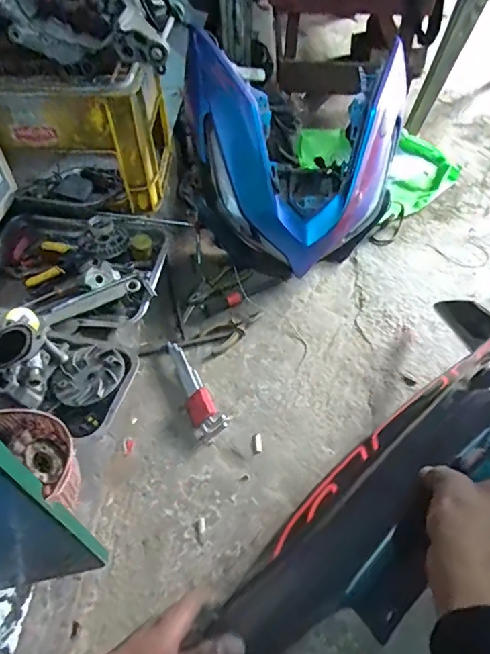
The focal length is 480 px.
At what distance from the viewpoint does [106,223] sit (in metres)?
0.95

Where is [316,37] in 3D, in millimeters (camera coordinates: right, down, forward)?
(280, -1133, 1885)

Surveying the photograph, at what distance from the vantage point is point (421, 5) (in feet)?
3.93

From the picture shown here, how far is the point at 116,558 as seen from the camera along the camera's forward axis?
2.371ft

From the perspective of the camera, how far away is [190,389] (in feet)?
2.94

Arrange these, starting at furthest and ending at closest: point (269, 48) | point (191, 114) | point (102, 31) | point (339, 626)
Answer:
point (269, 48)
point (191, 114)
point (102, 31)
point (339, 626)

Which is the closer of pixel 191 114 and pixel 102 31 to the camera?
pixel 102 31

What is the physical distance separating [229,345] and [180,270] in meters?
0.24

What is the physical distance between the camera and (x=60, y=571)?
1.706 ft

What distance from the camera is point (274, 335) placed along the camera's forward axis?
0.97m

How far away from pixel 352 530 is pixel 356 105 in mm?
785

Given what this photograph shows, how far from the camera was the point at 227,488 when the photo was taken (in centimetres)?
78.9

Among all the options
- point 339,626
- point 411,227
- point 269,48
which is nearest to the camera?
point 339,626

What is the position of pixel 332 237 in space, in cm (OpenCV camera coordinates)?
(18.0, -18.4, 98.7)

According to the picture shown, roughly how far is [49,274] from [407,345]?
714 millimetres

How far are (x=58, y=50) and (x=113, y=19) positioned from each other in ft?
0.34

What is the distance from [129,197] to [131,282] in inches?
9.41

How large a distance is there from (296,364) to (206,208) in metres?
0.38

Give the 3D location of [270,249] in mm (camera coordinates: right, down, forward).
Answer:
(54, -167, 1038)

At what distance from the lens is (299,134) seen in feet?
4.24

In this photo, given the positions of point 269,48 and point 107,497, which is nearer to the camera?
point 107,497

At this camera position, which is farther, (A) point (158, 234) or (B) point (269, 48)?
(B) point (269, 48)

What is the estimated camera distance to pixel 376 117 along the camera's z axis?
2.990ft
